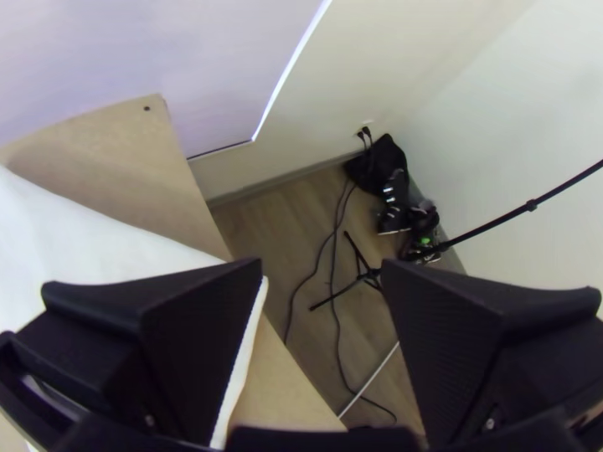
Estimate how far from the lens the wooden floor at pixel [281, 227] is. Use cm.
124.6cm
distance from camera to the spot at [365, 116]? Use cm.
101.5cm
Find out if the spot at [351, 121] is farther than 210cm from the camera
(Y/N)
N
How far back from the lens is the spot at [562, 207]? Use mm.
916mm
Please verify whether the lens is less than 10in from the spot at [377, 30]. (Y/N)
N
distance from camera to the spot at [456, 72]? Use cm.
99.2cm
